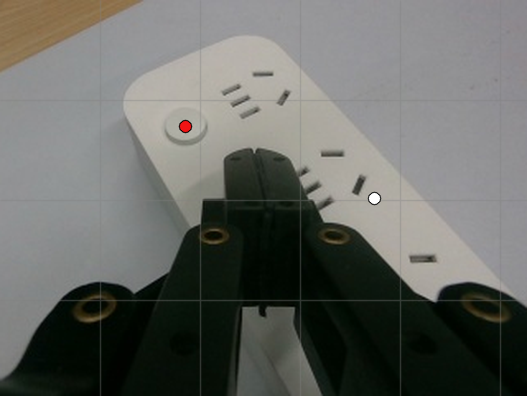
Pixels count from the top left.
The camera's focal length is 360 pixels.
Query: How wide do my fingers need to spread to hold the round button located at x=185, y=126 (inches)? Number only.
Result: 0.6
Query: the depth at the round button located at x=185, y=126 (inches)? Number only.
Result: 4.9
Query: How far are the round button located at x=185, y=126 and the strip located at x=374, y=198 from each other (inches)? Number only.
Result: 2.6
